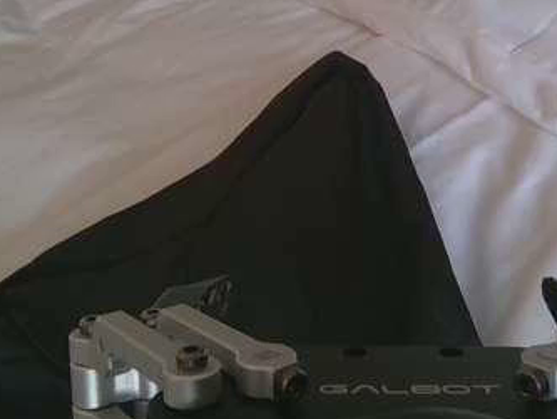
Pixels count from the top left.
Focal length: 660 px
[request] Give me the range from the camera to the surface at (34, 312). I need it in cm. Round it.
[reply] 40 cm
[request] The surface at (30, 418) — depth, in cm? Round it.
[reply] 33 cm
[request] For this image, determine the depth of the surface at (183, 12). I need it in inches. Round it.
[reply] 31 in
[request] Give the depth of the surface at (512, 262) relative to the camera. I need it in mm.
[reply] 328 mm
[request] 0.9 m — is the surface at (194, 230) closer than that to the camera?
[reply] yes
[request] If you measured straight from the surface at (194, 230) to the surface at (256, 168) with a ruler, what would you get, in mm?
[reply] 54 mm
